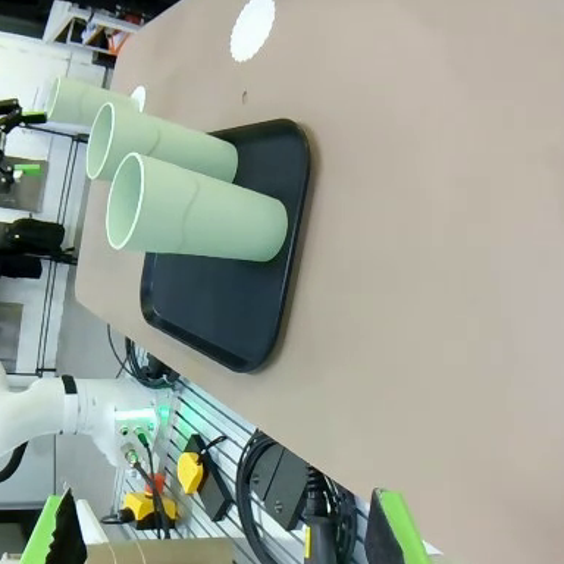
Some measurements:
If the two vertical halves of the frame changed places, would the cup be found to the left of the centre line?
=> No.
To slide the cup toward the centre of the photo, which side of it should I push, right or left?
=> Left.
